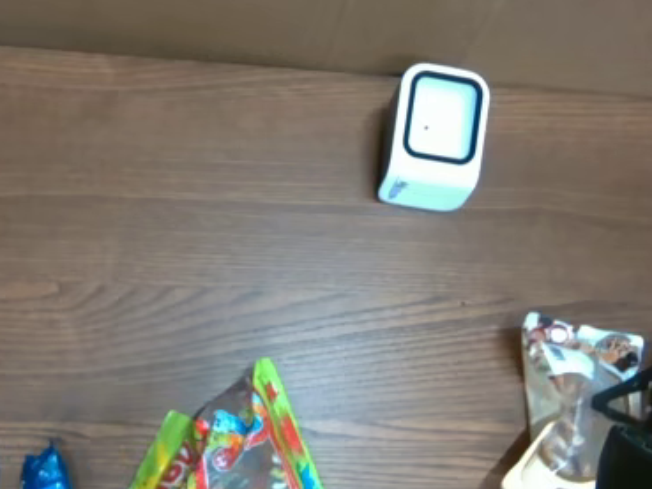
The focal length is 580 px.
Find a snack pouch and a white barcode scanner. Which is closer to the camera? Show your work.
Snack pouch: pixel (227, 479), depth: about 44.5 cm
White barcode scanner: pixel (435, 135), depth: about 55.0 cm
Compare the depths: 44.5 < 55.0
Answer: snack pouch
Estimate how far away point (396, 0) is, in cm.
55.4
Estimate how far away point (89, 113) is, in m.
0.582
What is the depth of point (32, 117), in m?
0.573
